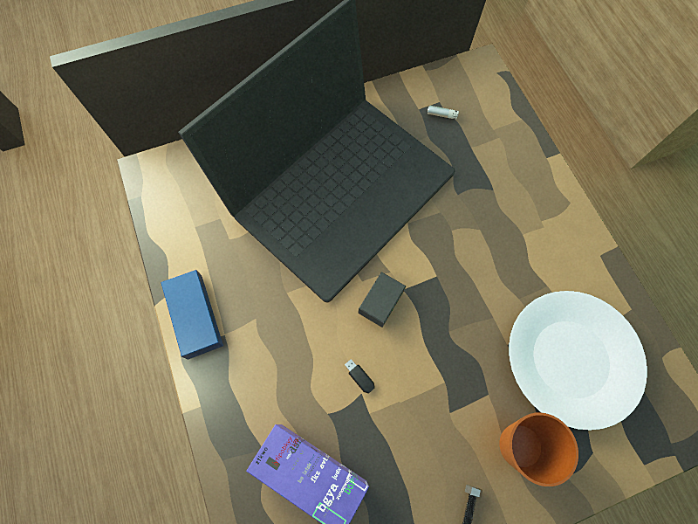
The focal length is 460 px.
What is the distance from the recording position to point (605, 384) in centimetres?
64.1

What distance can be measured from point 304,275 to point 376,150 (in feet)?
0.786

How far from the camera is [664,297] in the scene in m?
1.629

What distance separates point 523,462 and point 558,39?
6.155ft

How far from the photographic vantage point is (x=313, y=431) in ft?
2.032

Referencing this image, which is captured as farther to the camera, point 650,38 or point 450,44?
point 650,38

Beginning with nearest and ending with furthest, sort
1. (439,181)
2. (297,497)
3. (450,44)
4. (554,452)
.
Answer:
1. (297,497)
2. (554,452)
3. (439,181)
4. (450,44)

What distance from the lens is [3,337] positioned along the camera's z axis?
1.550 metres

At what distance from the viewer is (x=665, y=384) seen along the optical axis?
647 mm

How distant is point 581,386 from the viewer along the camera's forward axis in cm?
64.0

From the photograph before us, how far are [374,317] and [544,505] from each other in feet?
1.057

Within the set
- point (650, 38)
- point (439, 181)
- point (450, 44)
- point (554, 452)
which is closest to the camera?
point (554, 452)

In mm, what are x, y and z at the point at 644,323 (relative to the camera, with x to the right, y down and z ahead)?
(430, 90, 675)

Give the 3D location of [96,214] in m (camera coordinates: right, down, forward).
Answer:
(-0.929, -0.175, 1.704)

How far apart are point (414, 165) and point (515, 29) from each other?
5.469 feet

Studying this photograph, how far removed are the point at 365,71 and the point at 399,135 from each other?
20.9 centimetres

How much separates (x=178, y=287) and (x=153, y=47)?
351 mm

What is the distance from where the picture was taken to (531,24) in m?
2.037

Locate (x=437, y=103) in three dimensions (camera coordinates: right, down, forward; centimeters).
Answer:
(15.3, -27.3, 80.0)

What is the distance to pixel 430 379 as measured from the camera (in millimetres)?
644

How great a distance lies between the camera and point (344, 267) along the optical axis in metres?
0.685

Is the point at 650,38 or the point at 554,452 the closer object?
the point at 554,452

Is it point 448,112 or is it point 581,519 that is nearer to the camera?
point 581,519
